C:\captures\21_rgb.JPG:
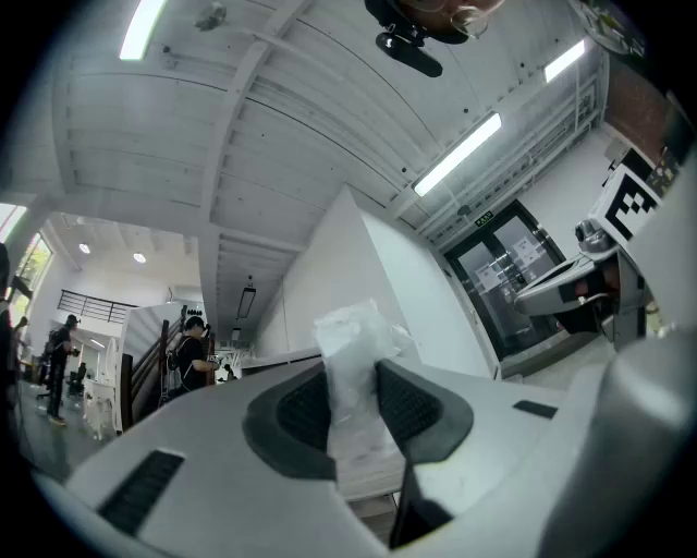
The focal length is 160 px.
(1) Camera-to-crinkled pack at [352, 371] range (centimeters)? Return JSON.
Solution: {"answer_cm": 9}
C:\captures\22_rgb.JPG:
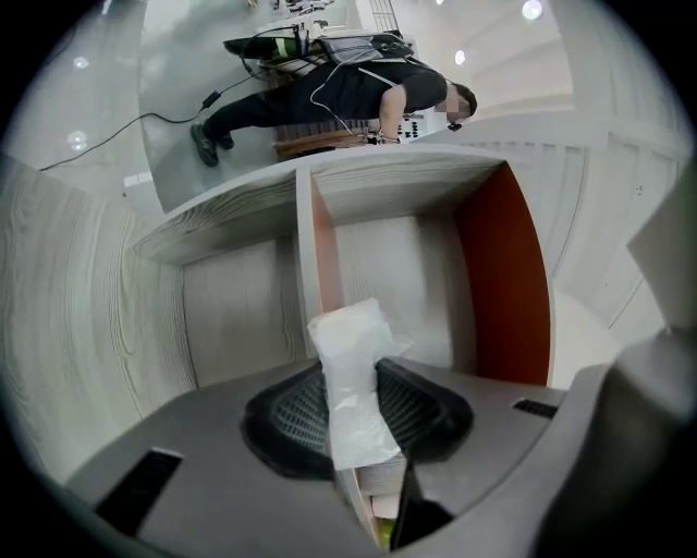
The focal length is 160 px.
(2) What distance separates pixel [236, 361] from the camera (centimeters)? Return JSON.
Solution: {"answer_cm": 23}
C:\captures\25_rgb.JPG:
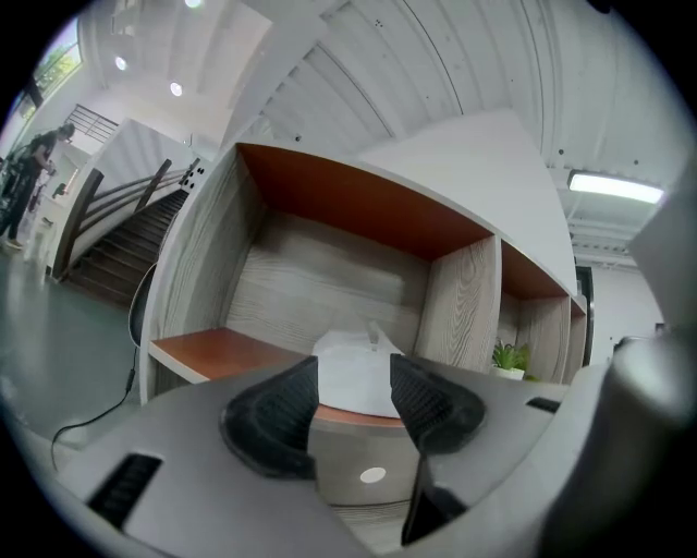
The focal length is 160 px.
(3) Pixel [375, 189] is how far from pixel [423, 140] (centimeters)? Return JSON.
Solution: {"answer_cm": 145}
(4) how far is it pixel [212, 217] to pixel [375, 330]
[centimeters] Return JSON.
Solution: {"answer_cm": 25}
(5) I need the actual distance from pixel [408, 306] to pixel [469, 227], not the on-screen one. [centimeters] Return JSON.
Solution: {"answer_cm": 15}
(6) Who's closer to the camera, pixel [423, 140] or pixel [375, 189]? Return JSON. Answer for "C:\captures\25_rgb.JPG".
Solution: {"answer": "pixel [375, 189]"}
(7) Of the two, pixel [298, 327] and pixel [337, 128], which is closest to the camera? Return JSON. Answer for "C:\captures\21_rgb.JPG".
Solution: {"answer": "pixel [337, 128]"}
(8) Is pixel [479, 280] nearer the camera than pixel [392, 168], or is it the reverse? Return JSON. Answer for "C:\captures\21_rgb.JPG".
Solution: {"answer": "pixel [392, 168]"}
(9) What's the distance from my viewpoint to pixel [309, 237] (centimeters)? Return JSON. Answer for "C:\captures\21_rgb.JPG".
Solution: {"answer_cm": 212}
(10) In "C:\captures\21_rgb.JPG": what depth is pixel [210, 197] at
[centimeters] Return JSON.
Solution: {"answer_cm": 115}
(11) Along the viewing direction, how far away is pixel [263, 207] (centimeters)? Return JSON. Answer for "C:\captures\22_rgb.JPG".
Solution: {"answer_cm": 16}
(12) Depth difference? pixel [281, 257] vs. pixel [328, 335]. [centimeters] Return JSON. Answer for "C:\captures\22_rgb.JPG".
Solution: {"answer_cm": 16}
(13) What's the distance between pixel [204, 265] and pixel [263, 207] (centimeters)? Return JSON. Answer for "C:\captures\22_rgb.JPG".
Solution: {"answer_cm": 21}
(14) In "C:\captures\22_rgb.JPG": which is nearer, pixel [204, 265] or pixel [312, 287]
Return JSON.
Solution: {"answer": "pixel [312, 287]"}
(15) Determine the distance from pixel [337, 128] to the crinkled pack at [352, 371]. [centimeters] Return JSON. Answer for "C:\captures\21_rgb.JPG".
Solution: {"answer_cm": 173}
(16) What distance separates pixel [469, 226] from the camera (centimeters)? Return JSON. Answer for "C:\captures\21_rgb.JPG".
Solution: {"answer_cm": 237}
